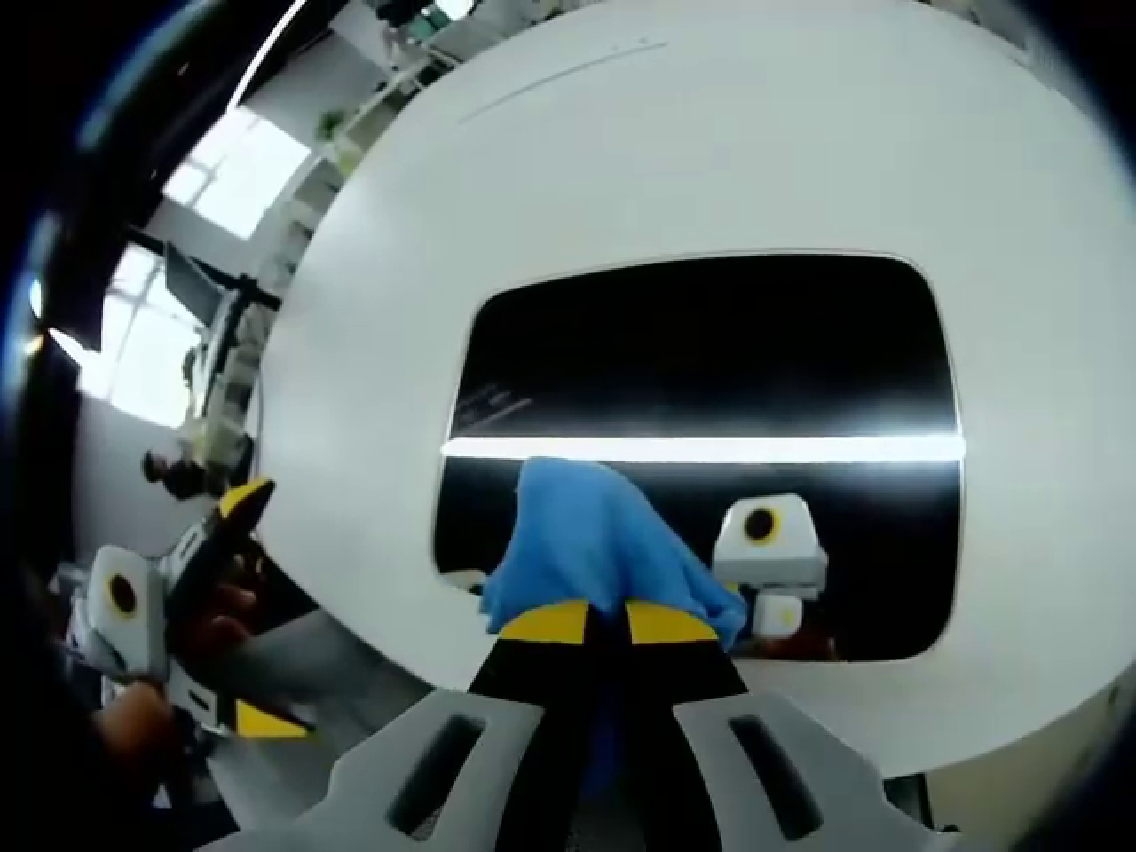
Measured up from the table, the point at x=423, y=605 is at 0.0 cm.
